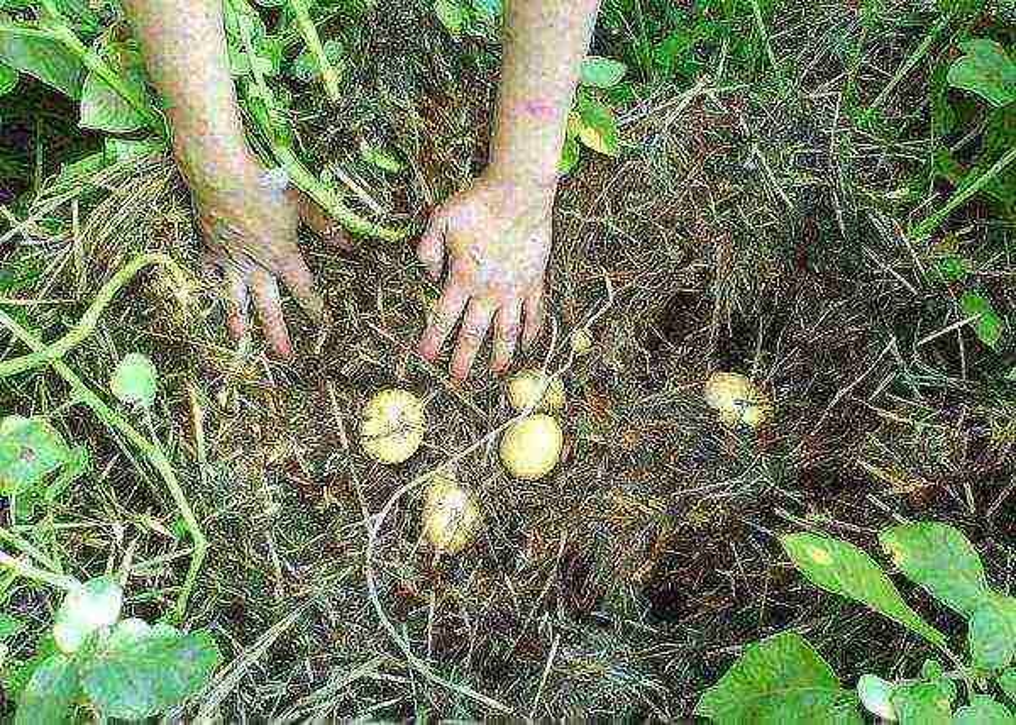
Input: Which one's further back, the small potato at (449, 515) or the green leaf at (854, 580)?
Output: small potato
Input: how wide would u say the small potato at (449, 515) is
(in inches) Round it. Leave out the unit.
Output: 2
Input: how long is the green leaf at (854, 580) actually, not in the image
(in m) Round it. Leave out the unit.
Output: 0.13
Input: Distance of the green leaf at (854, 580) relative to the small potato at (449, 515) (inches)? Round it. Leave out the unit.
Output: 14
